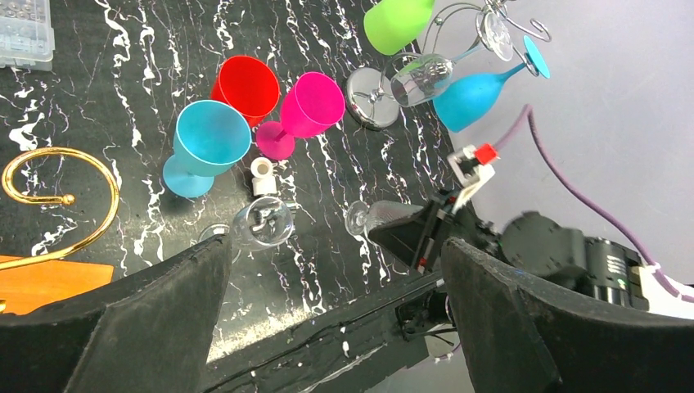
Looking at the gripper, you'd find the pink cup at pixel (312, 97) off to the left in this shot.
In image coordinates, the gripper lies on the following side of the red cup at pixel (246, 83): right.
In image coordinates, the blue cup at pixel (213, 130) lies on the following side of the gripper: left.
